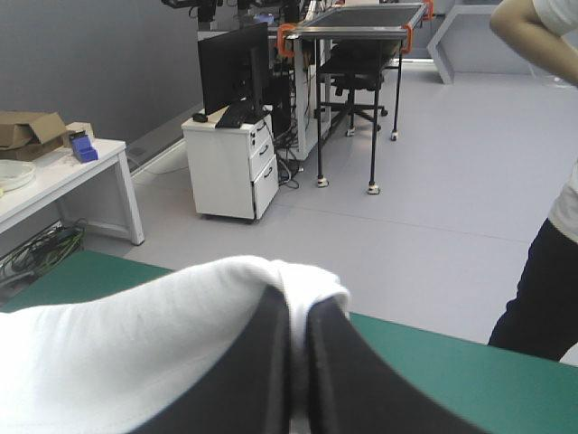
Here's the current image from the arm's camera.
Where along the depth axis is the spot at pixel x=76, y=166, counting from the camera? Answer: ~2.00 m
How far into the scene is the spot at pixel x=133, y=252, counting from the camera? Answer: ~2.29 m
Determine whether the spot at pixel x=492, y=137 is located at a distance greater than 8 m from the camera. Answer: no
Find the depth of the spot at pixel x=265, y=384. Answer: ~0.07 m
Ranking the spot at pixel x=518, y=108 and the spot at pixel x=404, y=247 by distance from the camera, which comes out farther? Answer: the spot at pixel x=518, y=108
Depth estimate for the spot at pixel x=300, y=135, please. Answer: ~3.05 m
